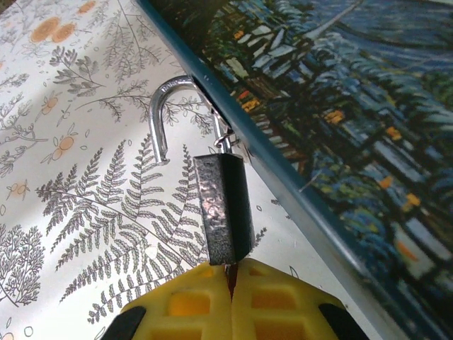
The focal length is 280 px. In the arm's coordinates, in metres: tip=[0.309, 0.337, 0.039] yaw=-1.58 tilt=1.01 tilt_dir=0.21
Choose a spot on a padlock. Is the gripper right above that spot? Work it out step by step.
Padlock: at (225, 205)
Spot straight below the gripper: (232, 275)
Error right in the image ≈ 0.008 m (measured parallel to the ground, though from here the point appears left of the landing spot)
Error up in the image ≈ 0.013 m
Image right, in the arm's axes = (cos(yaw), sin(yaw)) = (cos(-1.58), sin(-1.58)) = (-0.009, -1.000)
Image up, in the arm's axes = (-sin(yaw), cos(yaw)) = (1.000, -0.009)
Move = error right × image right + error up × image up = 0.008 × (-0.009, -1.000) + 0.013 × (1.000, -0.009) = (0.013, -0.008) m
Goal = tip + move = (0.309, 0.337) + (0.013, -0.008) = (0.322, 0.329) m
Length of the move = √(0.013² + (-0.008)²) = 0.015 m
Lined up (within 0.02 m)? 0.015 < 0.02, so yes
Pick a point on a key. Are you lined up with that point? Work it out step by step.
Key: at (231, 277)
Spot straight below the gripper: (232, 275)
Error right in the image ≈ 0.005 m
Error up in the image ≈ -0.003 m
Image right, in the arm's axes = (cos(yaw), sin(yaw)) = (cos(-1.58), sin(-1.58)) = (-0.009, -1.000)
Image up, in the arm's axes = (-sin(yaw), cos(yaw)) = (1.000, -0.009)
Move = error right × image right + error up × image up = 0.005 × (-0.009, -1.000) + (-0.003) × (1.000, -0.009) = (-0.003, -0.005) m
Goal = tip + move = (0.309, 0.337) + (-0.003, -0.005) = (0.306, 0.332) m
Length of the move = √((-0.003)² + (-0.005)²) = 0.006 m
Lined up (within 0.02 m)? 0.006 < 0.02, so yes
